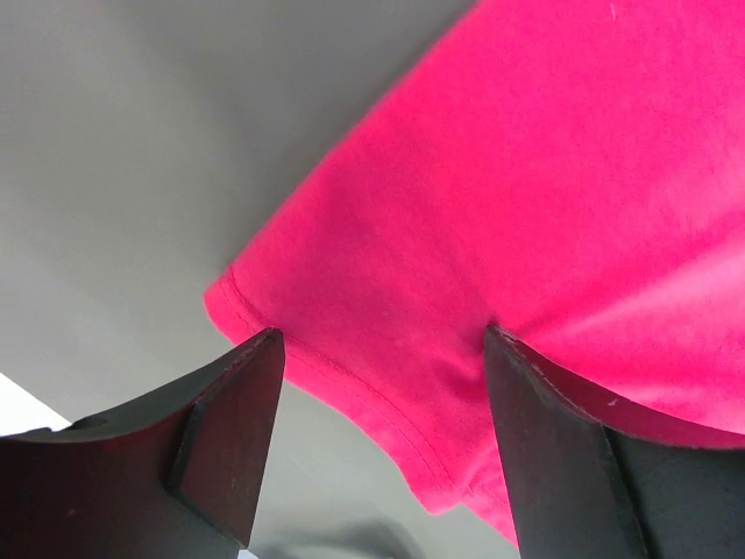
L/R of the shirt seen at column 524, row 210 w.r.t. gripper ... right
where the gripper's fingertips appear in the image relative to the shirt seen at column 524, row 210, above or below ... below
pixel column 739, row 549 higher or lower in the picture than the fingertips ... lower
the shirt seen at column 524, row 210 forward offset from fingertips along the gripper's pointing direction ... 1.2 cm
